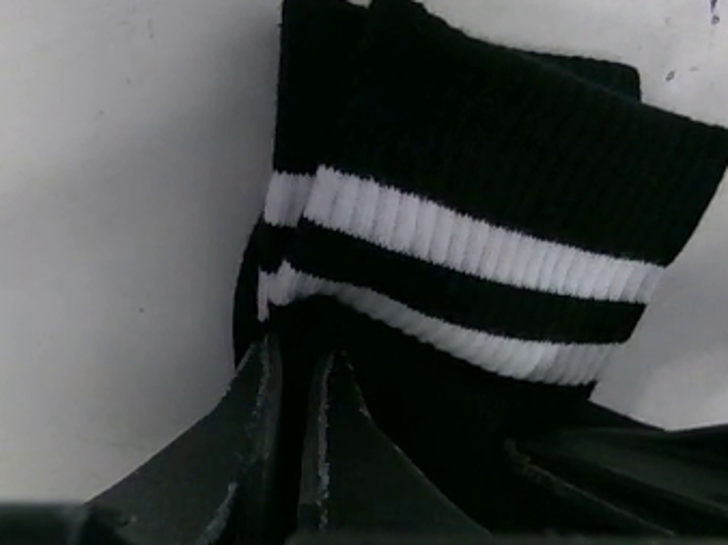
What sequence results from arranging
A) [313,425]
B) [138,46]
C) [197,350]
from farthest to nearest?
[197,350], [138,46], [313,425]

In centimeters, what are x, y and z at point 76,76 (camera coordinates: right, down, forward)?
(-4.4, -3.0, 12.6)

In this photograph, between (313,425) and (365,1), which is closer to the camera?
(313,425)

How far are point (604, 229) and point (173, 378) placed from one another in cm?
8.1

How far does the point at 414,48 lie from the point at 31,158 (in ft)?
0.20

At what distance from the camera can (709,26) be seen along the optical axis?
177 mm

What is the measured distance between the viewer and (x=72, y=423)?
5.77 inches

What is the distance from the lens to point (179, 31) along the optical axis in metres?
0.13

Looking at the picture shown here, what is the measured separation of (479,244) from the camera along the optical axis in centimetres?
14.4

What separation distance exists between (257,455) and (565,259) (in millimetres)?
76

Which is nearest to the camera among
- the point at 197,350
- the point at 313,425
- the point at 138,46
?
the point at 313,425

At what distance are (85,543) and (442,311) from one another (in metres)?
0.12

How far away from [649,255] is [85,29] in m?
0.10

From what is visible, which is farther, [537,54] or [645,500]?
[537,54]

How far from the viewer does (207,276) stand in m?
0.15

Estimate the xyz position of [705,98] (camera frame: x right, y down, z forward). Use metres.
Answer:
(0.074, -0.038, 0.184)

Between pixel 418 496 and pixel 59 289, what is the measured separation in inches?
3.11

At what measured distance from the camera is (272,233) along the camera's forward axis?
14.4cm

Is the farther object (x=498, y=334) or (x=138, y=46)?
(x=498, y=334)

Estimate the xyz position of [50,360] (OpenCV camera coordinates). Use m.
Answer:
(-0.053, 0.015, 0.140)

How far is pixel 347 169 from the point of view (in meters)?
0.14

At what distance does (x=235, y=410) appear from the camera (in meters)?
0.11

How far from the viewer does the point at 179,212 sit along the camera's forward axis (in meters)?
0.14
